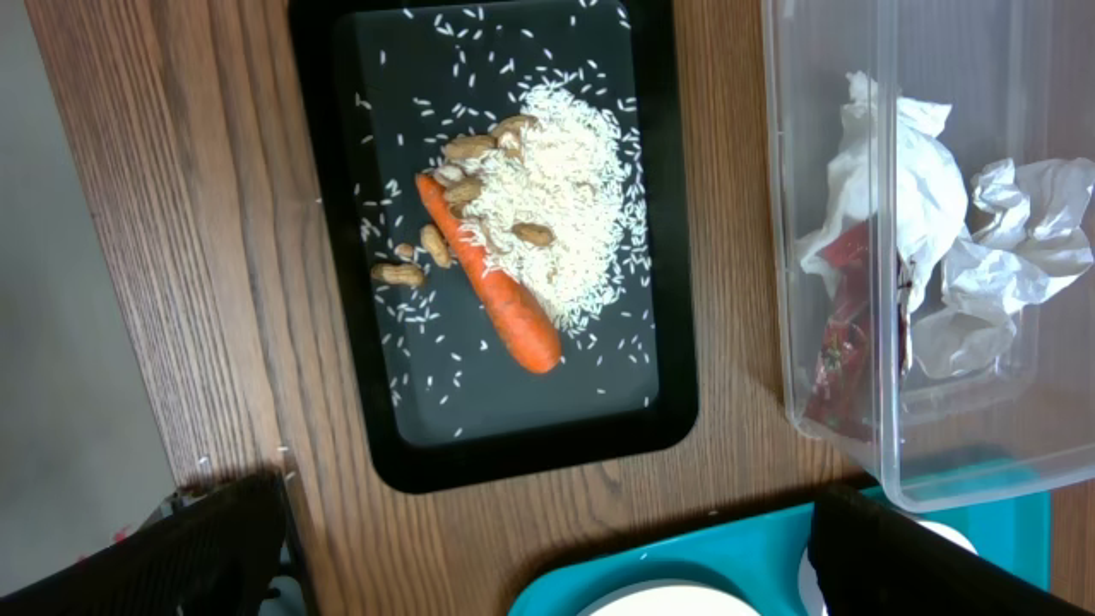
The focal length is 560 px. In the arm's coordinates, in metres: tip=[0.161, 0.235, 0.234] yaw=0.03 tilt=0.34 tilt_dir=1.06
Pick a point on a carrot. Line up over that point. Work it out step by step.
Carrot: pixel (522, 324)
Where the gripper would land: (475, 301)
Offset right in the picture ≈ 0.025 m
Offset up in the picture ≈ -0.009 m
Picture right, in the arm's axes = (cos(yaw), sin(yaw)) = (cos(0.03), sin(0.03)) = (1.000, 0.030)
Picture up, in the arm's axes = (-sin(yaw), cos(yaw)) = (-0.030, 1.000)
Move = offset right * picture right + offset up * picture up = 0.025 * (1.000, 0.030) + (-0.009) * (-0.030, 1.000) = (0.025, -0.008) m
Goal = tip + move = (0.161, 0.235) + (0.025, -0.008) = (0.186, 0.227) m
Length of the move = sqrt(0.025^2 + (-0.008)^2) = 0.026 m
Already lined up (within 0.02 m)? 0.026 >= 0.02, so no
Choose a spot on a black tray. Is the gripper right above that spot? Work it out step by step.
Black tray: pixel (510, 425)
Where the gripper would land: (475, 301)
Offset right in the picture ≈ 0.021 m
Offset up in the picture ≈ -0.079 m
Picture right, in the arm's axes = (cos(yaw), sin(yaw)) = (cos(0.03), sin(0.03)) = (1.000, 0.030)
Picture up, in the arm's axes = (-sin(yaw), cos(yaw)) = (-0.030, 1.000)
Move = offset right * picture right + offset up * picture up = 0.021 * (1.000, 0.030) + (-0.079) * (-0.030, 1.000) = (0.023, -0.078) m
Goal = tip + move = (0.161, 0.235) + (0.023, -0.078) = (0.184, 0.157) m
Length of the move = sqrt(0.023^2 + (-0.078)^2) = 0.081 m
Lined up (within 0.02 m)? 0.081 >= 0.02, so no
